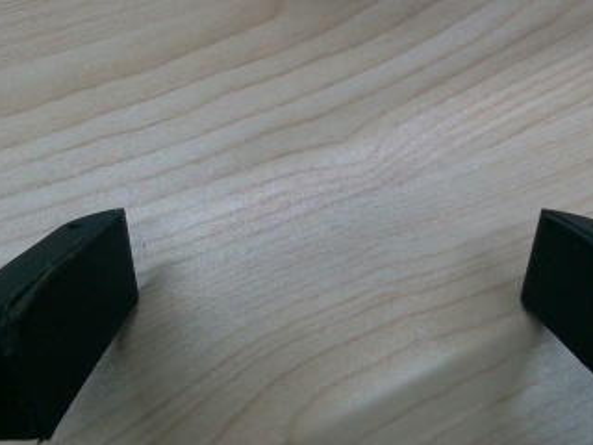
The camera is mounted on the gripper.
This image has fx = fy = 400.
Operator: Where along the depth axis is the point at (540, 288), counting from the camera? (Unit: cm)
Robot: approximately 9.1 centimeters
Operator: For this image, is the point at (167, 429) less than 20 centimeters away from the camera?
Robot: yep
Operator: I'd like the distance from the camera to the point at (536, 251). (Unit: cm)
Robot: approximately 9.1 centimeters
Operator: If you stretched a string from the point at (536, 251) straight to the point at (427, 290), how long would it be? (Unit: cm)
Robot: approximately 3.7 centimeters
